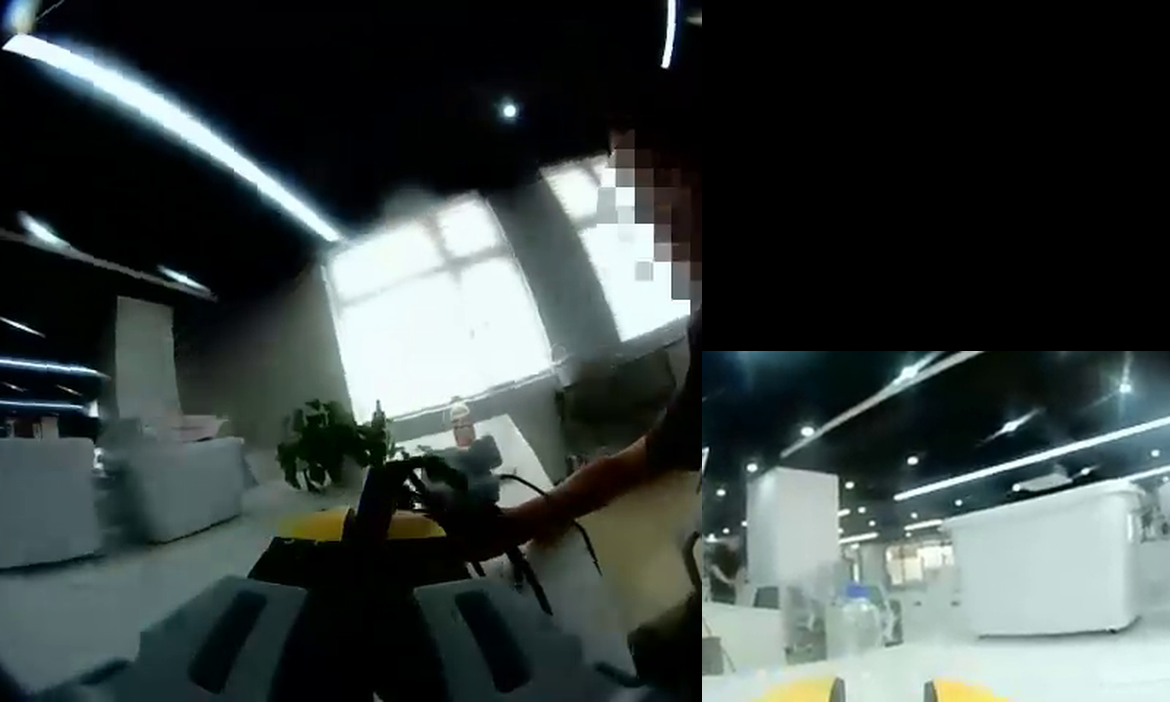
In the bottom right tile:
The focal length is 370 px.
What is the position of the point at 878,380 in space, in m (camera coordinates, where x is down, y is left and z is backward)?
(-1.462, 0.558, -3.526)

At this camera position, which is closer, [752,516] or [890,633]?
[890,633]

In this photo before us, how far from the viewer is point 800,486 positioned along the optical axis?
15.560ft

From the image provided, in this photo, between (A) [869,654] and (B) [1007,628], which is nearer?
(A) [869,654]

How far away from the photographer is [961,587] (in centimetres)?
83.9

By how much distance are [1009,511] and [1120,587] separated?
0.880ft

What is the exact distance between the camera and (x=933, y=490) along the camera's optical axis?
211.68 inches

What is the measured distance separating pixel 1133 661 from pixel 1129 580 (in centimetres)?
23.3

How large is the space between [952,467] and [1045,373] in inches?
79.69

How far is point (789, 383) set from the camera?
3.409 meters

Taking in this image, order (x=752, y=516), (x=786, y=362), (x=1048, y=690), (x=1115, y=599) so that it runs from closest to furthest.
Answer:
1. (x=1048, y=690)
2. (x=1115, y=599)
3. (x=786, y=362)
4. (x=752, y=516)

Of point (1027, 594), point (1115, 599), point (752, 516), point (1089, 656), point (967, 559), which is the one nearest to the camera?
point (1089, 656)

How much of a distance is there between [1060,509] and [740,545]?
4.982m

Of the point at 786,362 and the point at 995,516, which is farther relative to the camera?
the point at 786,362

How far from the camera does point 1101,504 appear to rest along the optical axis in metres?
0.629

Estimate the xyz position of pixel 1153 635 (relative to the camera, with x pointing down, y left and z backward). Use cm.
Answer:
(19.3, -38.0, -55.7)

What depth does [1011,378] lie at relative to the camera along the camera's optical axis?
371.5 cm

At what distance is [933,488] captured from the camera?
5.325 metres

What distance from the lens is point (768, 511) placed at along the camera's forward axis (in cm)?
452.8

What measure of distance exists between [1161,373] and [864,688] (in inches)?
173.14

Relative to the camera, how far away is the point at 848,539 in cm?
506.3

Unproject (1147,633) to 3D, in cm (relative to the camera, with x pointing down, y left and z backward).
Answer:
(19.7, -38.5, -58.3)

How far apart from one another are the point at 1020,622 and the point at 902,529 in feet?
14.825
